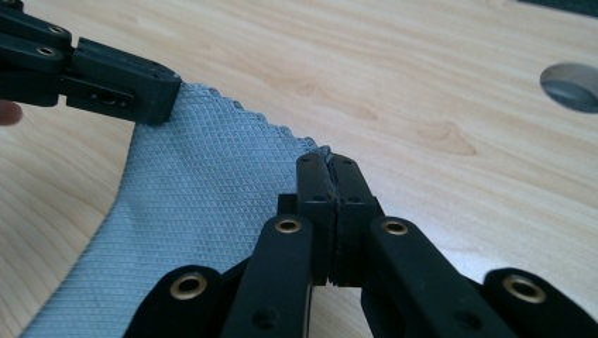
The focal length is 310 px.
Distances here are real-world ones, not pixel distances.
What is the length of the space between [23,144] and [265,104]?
18.9 centimetres

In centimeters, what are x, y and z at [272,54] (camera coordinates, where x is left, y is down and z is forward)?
(2.2, -9.8, 26.1)

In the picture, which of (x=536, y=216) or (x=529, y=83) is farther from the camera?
(x=529, y=83)

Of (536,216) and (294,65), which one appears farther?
(294,65)

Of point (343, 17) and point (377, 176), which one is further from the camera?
point (343, 17)

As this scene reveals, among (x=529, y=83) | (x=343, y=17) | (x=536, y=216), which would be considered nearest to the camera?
(x=536, y=216)

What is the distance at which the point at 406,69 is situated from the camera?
237 mm

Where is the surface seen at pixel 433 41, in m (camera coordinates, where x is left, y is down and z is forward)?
(-0.112, -0.105, 0.251)

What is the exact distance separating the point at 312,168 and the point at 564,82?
247 mm

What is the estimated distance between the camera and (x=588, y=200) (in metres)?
0.172

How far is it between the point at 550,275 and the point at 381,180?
3.79 inches

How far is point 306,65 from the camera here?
0.250m

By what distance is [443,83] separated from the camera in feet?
0.743

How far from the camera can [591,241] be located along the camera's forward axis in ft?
0.527

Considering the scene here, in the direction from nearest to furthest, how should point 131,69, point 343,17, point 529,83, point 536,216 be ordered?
point 131,69 < point 536,216 < point 529,83 < point 343,17

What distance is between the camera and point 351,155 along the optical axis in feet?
0.662

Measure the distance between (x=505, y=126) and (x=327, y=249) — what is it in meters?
0.184

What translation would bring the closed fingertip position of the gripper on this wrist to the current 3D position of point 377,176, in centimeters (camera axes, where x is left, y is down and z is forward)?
(-4.0, -0.2, 7.9)

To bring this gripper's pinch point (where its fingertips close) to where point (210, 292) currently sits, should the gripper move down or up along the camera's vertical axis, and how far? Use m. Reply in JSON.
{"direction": "down", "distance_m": 0.016}

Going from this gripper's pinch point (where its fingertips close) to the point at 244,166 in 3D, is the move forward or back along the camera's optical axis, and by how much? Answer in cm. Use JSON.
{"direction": "forward", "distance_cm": 1.8}

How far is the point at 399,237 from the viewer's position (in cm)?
6.9

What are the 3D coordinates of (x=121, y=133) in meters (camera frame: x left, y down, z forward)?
(0.133, -0.027, 0.230)

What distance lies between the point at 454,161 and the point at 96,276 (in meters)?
0.206

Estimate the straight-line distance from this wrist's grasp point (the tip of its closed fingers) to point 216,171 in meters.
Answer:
0.051

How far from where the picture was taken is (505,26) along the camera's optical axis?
254 mm

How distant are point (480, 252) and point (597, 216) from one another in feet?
0.228

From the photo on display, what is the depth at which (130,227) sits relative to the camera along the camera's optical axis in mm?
158
